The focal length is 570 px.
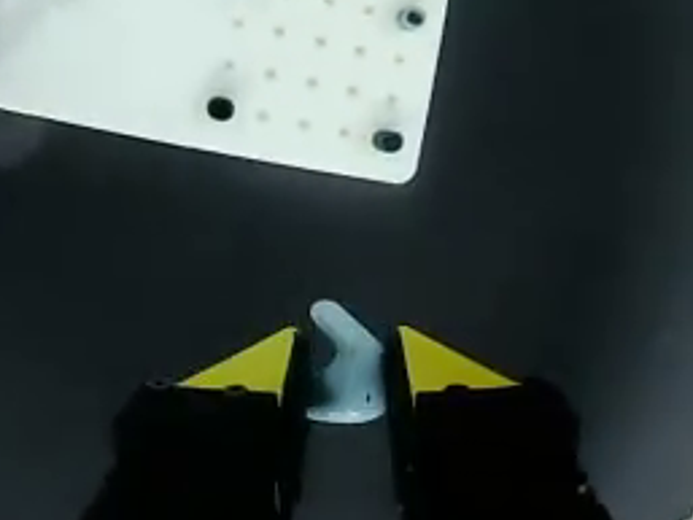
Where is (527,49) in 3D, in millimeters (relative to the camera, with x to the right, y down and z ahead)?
(99, -112, 284)

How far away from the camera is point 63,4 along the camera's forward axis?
0.701ft

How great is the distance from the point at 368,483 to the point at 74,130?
25.7cm

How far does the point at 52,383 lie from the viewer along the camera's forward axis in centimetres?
26.9

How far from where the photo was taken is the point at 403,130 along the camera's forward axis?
271 mm

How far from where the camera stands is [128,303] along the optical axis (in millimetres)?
267

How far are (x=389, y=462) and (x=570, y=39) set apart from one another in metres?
0.271

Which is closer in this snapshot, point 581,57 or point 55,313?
point 55,313

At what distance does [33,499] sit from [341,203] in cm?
25.6

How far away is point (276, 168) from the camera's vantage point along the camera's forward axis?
26.6 cm

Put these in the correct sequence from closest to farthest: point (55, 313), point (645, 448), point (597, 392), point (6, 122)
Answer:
point (6, 122) → point (55, 313) → point (597, 392) → point (645, 448)

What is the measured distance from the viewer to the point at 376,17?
25.2cm

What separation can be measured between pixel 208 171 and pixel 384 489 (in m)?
0.220

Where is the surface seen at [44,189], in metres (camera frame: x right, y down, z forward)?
(-0.141, -0.026, 0.240)

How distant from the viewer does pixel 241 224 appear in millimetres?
269

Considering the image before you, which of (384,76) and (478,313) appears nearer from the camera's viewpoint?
(384,76)

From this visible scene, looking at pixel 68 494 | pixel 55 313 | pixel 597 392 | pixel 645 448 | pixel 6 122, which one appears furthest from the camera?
pixel 645 448

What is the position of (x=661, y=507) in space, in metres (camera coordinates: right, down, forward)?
(0.285, 0.252, 0.444)

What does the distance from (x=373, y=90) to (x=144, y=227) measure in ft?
0.417

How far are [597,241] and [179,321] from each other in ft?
0.807

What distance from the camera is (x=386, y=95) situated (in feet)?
0.868

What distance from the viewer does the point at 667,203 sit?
342 millimetres

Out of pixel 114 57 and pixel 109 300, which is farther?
pixel 109 300
